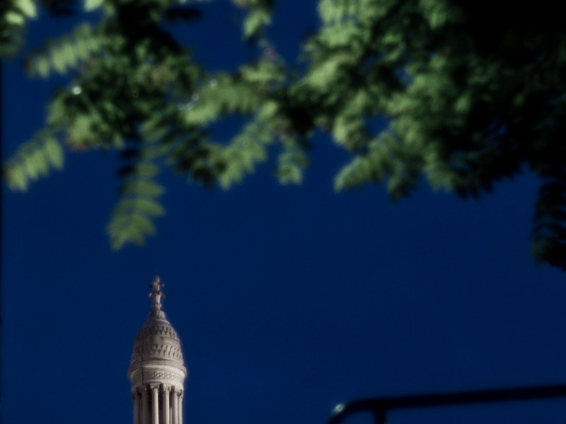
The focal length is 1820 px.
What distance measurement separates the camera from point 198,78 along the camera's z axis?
10.4 metres

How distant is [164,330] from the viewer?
77.6m

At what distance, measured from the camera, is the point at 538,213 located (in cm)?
1012

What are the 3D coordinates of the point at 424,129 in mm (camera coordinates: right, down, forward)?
(793, -465, 10356)

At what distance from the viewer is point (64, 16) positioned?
10.0 meters

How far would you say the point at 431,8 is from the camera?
33.1 ft

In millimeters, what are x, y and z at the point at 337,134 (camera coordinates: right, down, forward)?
(309, -440, 10482)

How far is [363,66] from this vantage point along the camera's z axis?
10.5 metres

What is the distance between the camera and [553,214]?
10.1 meters

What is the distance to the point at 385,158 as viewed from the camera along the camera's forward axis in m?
10.5

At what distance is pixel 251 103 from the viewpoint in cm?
1056
